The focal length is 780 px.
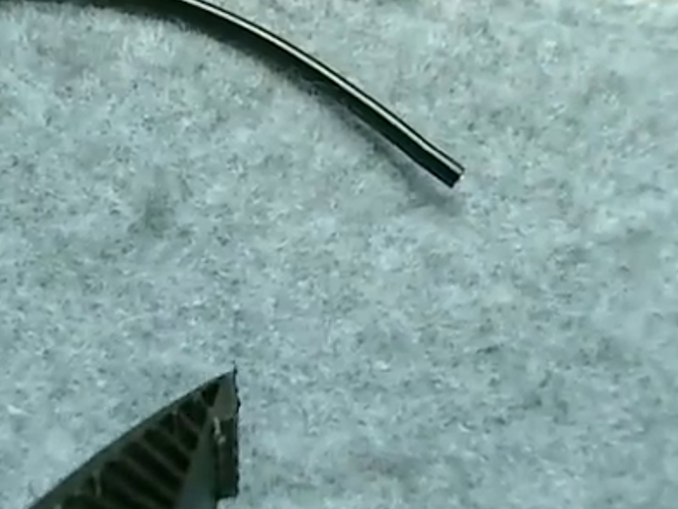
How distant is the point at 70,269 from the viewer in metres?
0.141

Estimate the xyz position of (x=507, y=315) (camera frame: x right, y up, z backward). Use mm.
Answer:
(30, -11, -142)

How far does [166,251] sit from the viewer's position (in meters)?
0.141

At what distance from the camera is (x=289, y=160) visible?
142 mm

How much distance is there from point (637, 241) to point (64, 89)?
4.19 inches

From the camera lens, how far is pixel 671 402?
14.3 centimetres

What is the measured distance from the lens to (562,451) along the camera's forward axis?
14.3cm

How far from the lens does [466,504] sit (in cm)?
14.2

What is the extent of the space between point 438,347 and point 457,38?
0.181ft

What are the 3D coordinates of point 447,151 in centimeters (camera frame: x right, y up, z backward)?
(1.9, 1.8, -14.3)

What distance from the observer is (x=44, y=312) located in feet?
0.461

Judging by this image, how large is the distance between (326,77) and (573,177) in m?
0.047

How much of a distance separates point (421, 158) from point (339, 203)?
0.66 inches

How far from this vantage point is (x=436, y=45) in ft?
0.471

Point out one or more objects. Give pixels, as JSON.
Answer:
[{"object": "cable", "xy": [249, 38]}]
